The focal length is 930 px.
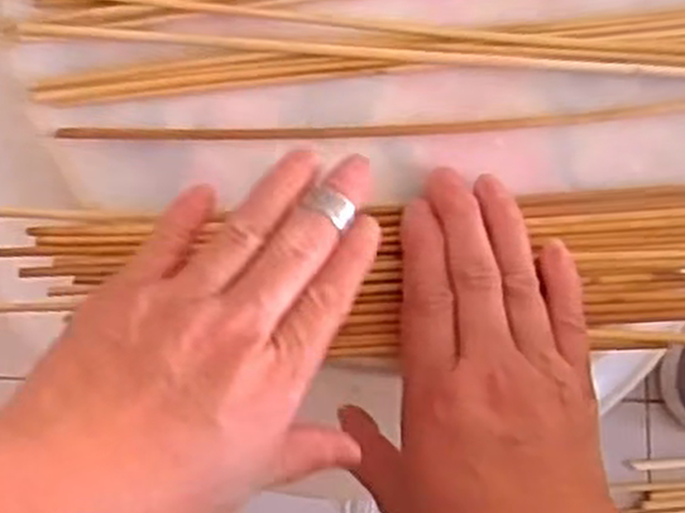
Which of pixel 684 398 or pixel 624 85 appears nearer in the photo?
pixel 624 85

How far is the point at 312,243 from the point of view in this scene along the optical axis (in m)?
0.323

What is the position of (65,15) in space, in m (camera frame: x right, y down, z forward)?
(-0.112, -0.098, 0.369)

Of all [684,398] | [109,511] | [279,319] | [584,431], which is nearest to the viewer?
[109,511]

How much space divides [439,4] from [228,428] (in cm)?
20.8

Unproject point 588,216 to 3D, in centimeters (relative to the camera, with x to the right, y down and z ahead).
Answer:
(10.0, -1.6, 38.6)

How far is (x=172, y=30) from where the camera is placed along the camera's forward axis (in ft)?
1.232

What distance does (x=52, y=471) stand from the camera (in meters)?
0.259

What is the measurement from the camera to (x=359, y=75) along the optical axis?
1.269ft

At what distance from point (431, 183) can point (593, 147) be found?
0.246ft

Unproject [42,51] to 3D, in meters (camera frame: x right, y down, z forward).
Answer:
(-0.121, -0.083, 0.365)

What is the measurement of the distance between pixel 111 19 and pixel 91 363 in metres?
0.157

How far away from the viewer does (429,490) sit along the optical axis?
14.04 inches

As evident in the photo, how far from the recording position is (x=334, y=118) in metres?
0.385

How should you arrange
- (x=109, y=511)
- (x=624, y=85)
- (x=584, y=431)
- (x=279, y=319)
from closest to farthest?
(x=109, y=511) → (x=279, y=319) → (x=584, y=431) → (x=624, y=85)

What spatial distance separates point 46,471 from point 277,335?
90 millimetres

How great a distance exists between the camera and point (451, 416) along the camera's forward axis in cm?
35.0

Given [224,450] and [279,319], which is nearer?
[224,450]

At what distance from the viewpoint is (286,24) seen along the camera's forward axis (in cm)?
38.2

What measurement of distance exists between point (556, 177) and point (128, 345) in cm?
19.9

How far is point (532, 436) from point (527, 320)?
0.044 m

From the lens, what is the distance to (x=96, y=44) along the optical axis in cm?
37.0

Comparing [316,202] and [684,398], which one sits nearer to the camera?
[316,202]
